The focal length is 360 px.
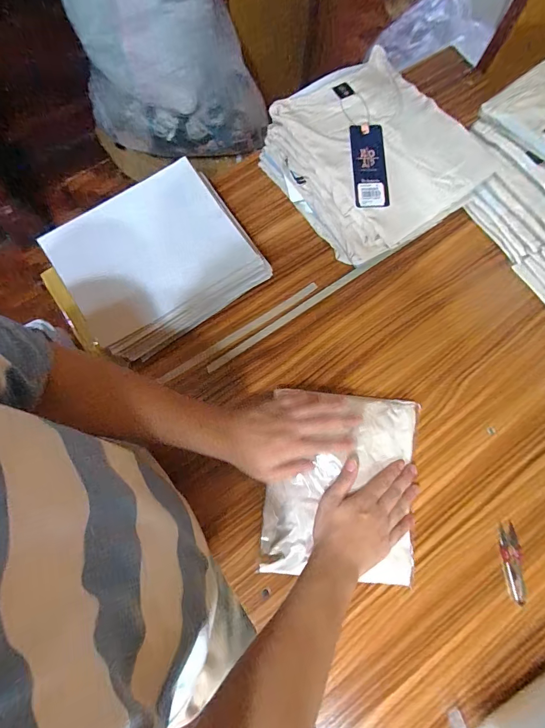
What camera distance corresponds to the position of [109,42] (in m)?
1.016

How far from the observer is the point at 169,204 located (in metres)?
0.550

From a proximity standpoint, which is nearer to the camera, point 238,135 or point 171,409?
point 171,409

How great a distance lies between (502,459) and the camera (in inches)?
21.24

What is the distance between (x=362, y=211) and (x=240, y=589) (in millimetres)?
541

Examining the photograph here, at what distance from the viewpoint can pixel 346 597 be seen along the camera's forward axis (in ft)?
1.268

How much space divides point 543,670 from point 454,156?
691 mm

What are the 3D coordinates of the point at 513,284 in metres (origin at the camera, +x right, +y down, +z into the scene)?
(0.407, -0.134, 0.605)

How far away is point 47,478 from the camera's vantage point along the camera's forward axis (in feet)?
0.758

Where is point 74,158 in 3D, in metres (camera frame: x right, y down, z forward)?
(-0.807, -0.837, 1.459)

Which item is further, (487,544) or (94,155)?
(94,155)

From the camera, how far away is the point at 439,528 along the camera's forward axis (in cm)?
51.7

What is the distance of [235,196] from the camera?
62.8 cm

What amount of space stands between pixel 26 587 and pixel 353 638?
452mm

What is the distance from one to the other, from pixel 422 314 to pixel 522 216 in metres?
0.200

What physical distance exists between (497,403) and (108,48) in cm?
135.4

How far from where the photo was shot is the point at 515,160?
505 millimetres

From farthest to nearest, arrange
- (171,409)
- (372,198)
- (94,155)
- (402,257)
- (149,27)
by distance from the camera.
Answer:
(94,155)
(149,27)
(402,257)
(372,198)
(171,409)

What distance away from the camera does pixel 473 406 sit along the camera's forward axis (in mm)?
555

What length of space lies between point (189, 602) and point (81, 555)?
182 mm

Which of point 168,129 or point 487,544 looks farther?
point 168,129

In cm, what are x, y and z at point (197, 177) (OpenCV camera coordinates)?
(-11.5, -28.4, 54.7)

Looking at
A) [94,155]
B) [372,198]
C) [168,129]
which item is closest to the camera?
[372,198]
